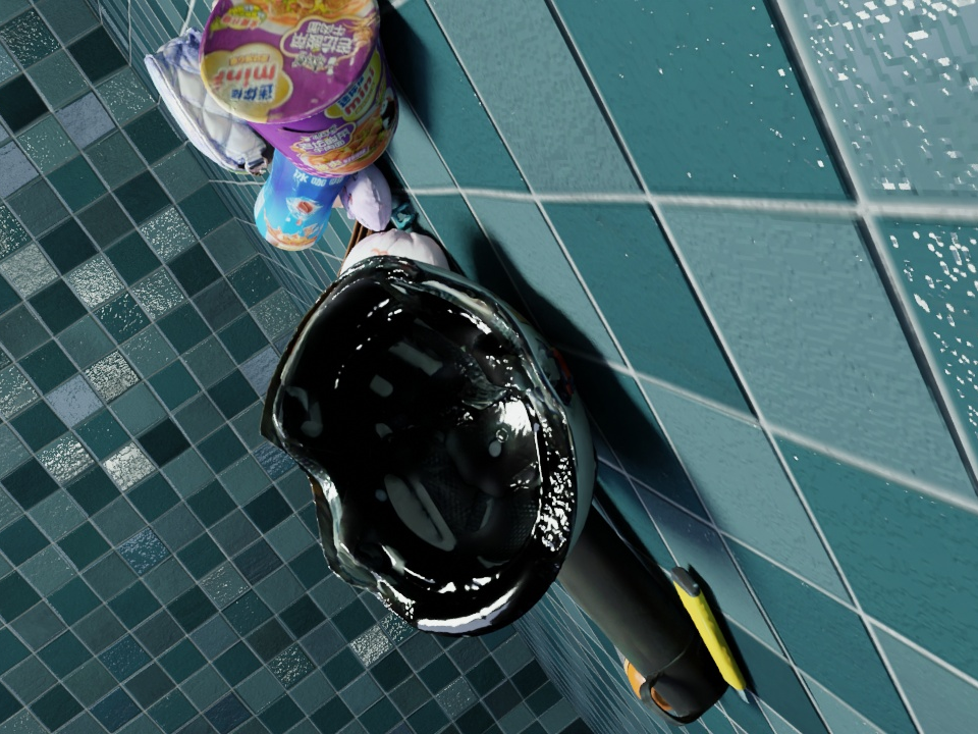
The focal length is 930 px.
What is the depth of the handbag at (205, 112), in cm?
90.4
